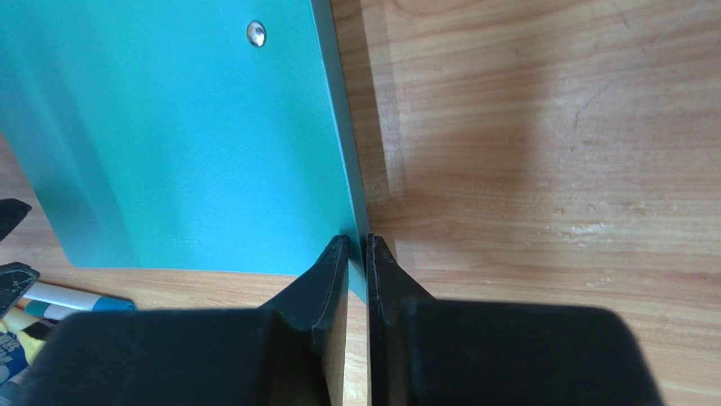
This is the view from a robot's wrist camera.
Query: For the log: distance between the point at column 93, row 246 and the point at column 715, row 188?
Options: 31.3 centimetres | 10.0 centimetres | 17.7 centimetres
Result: 31.3 centimetres
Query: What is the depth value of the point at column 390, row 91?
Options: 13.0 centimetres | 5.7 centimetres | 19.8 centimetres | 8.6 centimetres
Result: 13.0 centimetres
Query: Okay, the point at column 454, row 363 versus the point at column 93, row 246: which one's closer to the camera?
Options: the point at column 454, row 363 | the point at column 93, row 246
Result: the point at column 454, row 363
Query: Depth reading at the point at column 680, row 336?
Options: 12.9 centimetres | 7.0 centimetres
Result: 12.9 centimetres
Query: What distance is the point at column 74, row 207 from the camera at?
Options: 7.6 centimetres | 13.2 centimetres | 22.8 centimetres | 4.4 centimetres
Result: 22.8 centimetres
